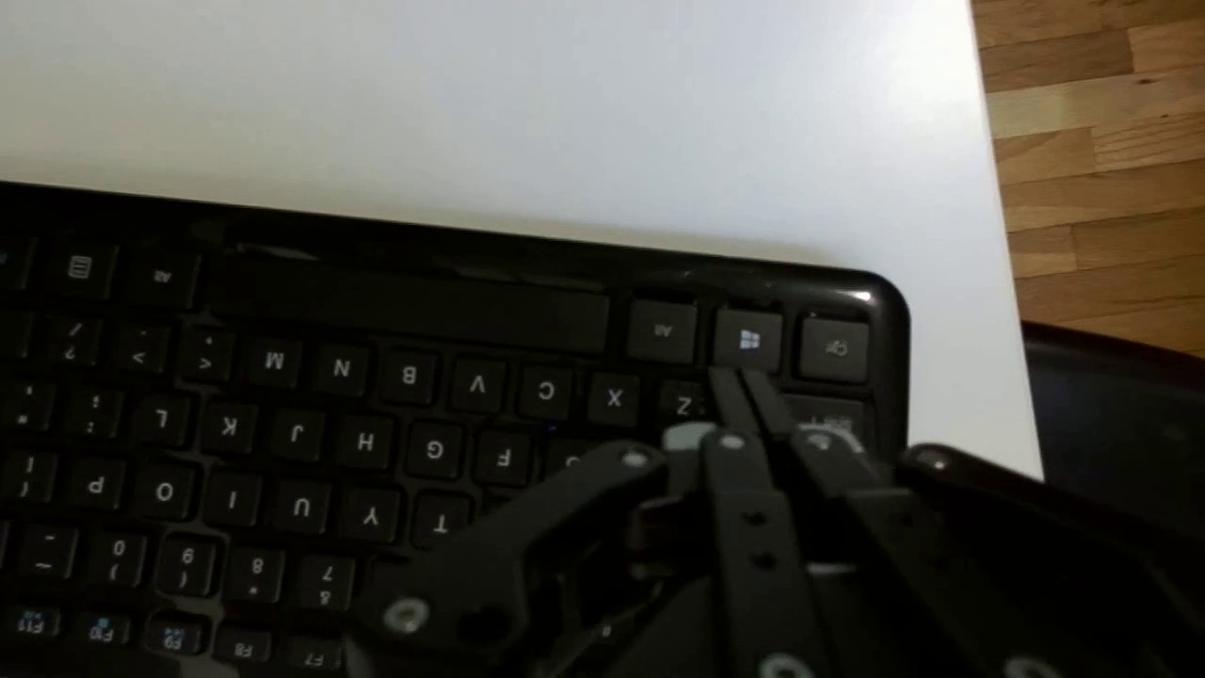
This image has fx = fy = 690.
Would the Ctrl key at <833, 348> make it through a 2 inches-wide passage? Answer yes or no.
Yes.
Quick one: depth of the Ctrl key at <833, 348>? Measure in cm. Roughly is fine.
~19 centimetres.
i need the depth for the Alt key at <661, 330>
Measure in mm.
~190 millimetres.
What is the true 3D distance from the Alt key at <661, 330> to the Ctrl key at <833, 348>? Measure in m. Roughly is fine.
~0.05 metres.
